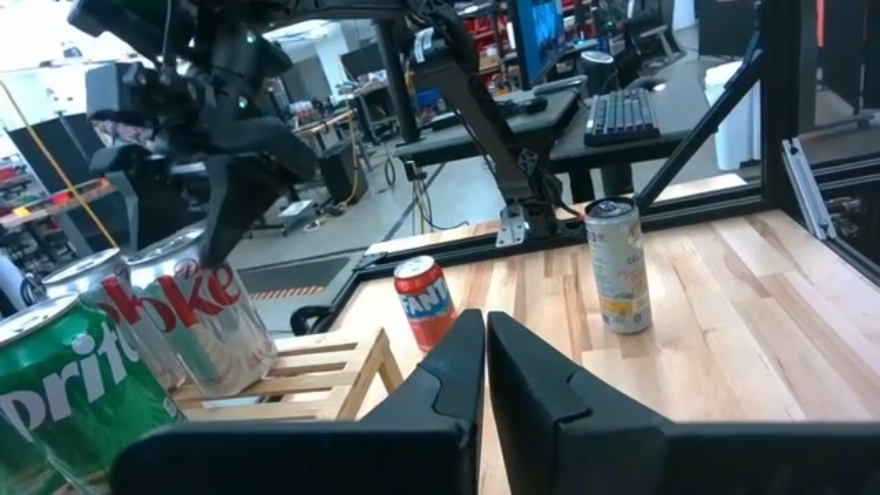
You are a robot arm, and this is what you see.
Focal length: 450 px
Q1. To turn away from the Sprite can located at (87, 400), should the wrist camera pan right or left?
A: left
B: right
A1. B

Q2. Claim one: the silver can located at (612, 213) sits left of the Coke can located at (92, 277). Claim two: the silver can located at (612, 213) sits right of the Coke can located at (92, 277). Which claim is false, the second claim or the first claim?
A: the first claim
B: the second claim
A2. A

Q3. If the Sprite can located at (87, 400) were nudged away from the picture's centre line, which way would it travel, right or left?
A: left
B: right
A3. A

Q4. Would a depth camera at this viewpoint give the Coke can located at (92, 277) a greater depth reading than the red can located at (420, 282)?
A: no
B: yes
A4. A

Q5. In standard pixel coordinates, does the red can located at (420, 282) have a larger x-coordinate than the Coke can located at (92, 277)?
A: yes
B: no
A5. A

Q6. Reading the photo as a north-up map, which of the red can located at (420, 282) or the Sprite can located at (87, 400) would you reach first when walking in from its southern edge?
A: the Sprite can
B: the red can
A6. A

